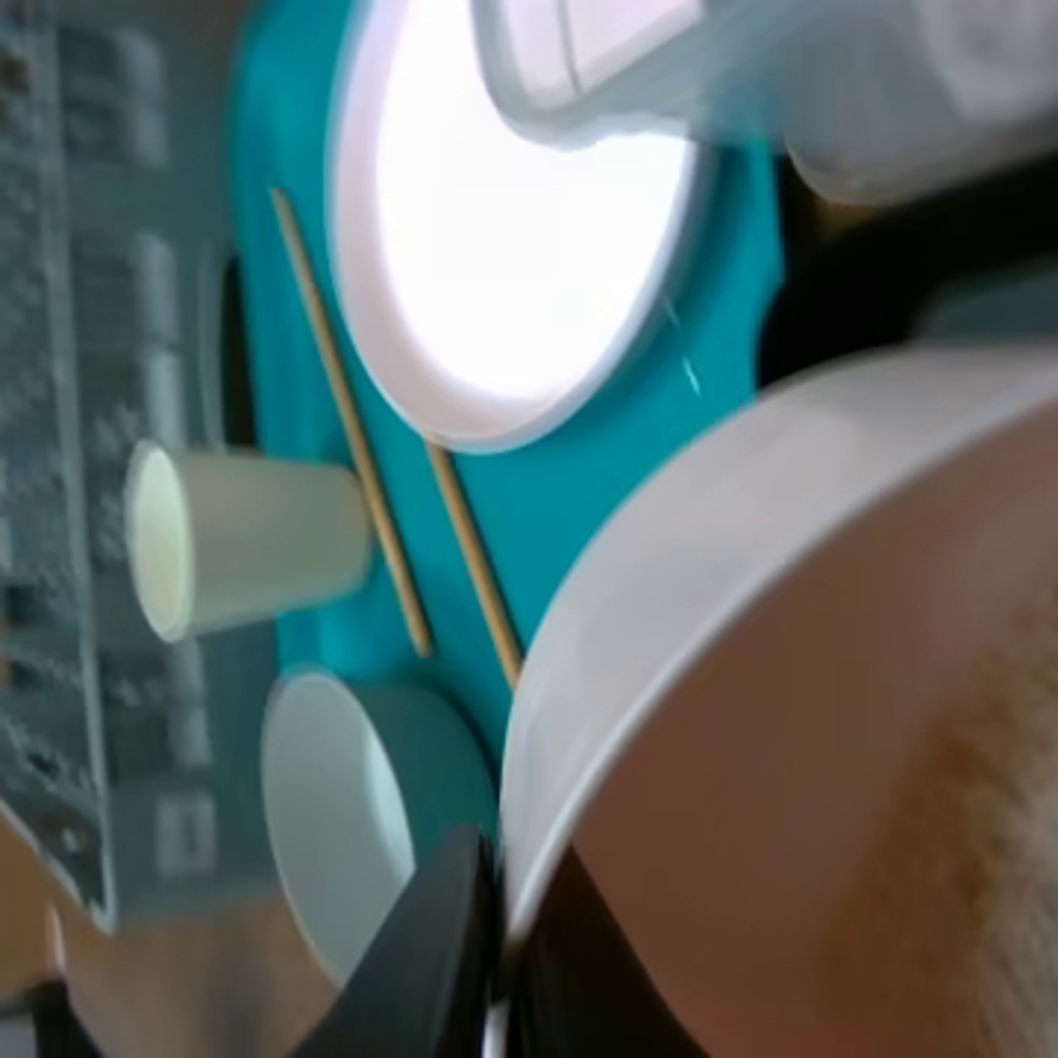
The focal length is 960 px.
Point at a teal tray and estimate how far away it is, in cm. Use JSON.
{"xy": [551, 486], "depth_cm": 31.2}
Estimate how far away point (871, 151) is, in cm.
20.2
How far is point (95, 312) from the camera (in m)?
0.43
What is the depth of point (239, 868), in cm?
45.6
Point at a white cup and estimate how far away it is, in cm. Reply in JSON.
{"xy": [245, 524], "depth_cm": 36.5}
